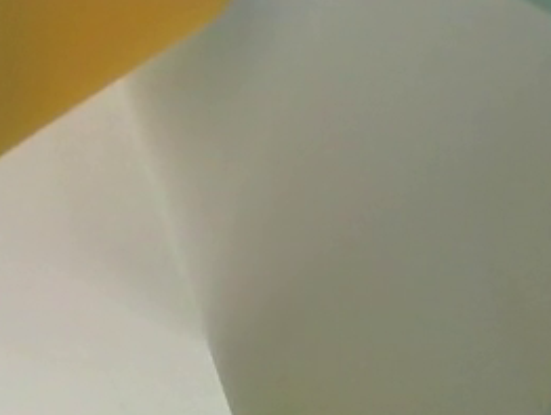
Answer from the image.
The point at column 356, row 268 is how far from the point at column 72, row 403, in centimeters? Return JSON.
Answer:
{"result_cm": 6.2}
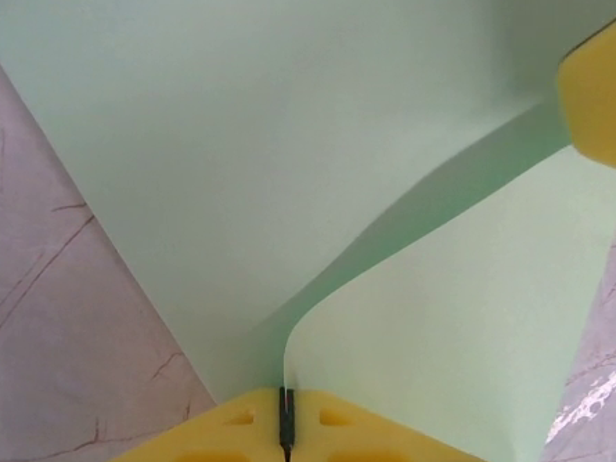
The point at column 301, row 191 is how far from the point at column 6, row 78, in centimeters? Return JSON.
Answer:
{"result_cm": 4.7}
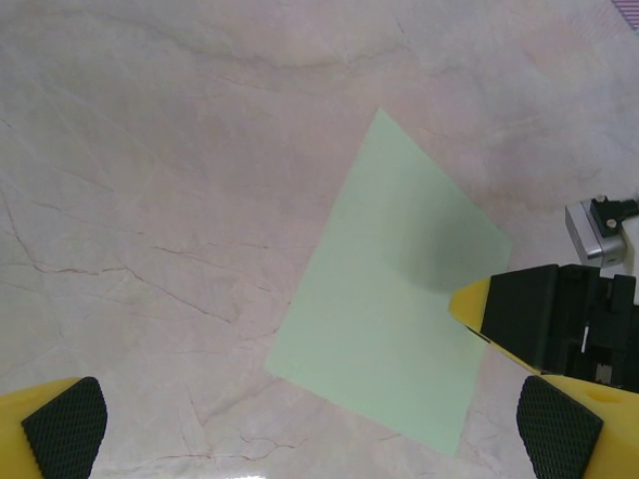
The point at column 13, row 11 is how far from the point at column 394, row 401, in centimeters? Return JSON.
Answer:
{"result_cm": 29.8}
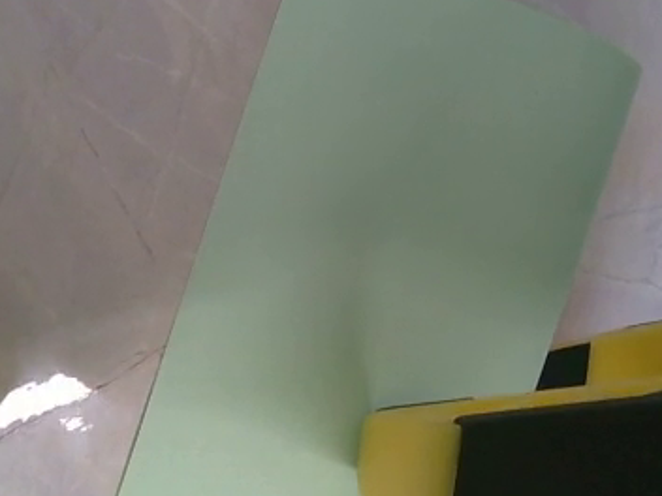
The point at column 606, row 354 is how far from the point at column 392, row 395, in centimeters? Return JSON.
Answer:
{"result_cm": 6.8}
